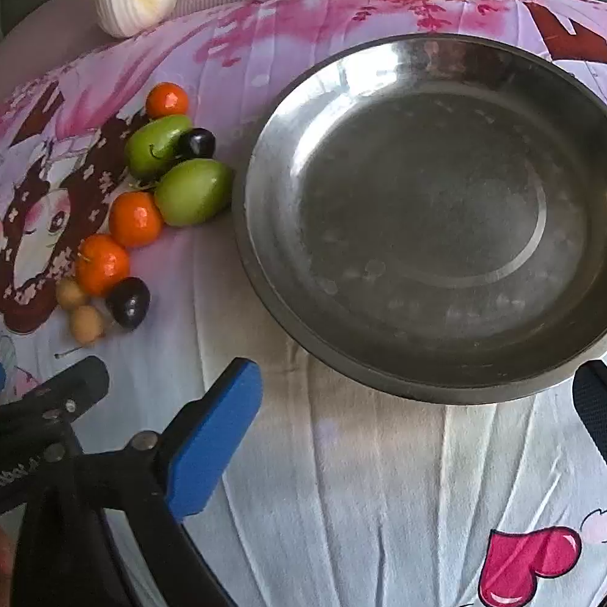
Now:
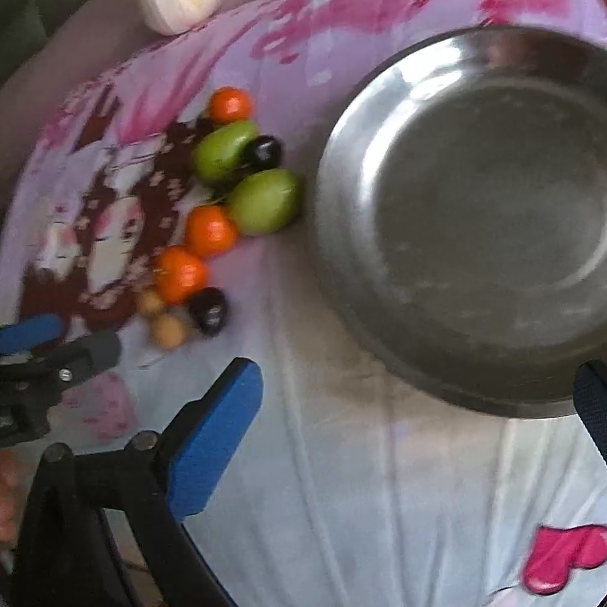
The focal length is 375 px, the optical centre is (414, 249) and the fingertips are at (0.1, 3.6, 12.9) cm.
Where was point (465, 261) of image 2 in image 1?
[394, 252]
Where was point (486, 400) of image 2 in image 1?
[420, 386]
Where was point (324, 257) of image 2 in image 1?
[249, 240]
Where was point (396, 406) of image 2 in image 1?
[319, 403]
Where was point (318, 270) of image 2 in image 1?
[244, 259]
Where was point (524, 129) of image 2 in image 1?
[456, 131]
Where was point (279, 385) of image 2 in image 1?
[199, 381]
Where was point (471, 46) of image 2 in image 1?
[407, 52]
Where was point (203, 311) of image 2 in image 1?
[122, 302]
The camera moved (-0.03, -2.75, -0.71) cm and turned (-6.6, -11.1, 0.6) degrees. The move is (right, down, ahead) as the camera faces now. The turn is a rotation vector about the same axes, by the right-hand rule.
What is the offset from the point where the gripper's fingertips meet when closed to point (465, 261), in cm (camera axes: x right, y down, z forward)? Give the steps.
Match in image 1: (394, 252)
Lens distortion: small
With the camera's turn undone = (394, 252) rotated by (6.6, 11.1, -0.6) degrees = (467, 208)
Disparity in y = 208 - 261 = -53 px
Pixels from centre = 208 - 249 = -41 px
Depth = (focal length × move down - pixels from centre × move ahead) / disparity = (375 × (-2.75) - (-41) × (-0.71)) / (-53) = (-1031.25 - 29.11) / (-53) = -1060.36 / (-53) = 20.0 cm
Right of the camera = (x - centre x) × depth / focal length = (465 - 414) × 20.0 / 375 = 2.7 cm
Down from the camera = (y - centre y) × depth / focal length = (261 - 249) × 20.0 / 375 = 0.6 cm
Offset = (right, down, depth) - fingertips = (2.7, 0.6, 20.0) - (0.1, 3.6, 12.9) = (2.6, -3.0, 7.1) cm
Between the fingers? no
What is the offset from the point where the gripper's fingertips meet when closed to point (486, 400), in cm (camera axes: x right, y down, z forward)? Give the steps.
Match in image 1: (420, 386)
Lens distortion: too large to triangulate
Estimated depth ≈ 15.1 cm
Right of the camera ≈ 3.1 cm
Down from the camera ≈ 6.5 cm
Offset = (right, down, depth) - fingertips = (3.1, 6.5, 15.1) - (0.1, 3.6, 12.9) = (3.0, 2.9, 2.2) cm
Between the fingers? no
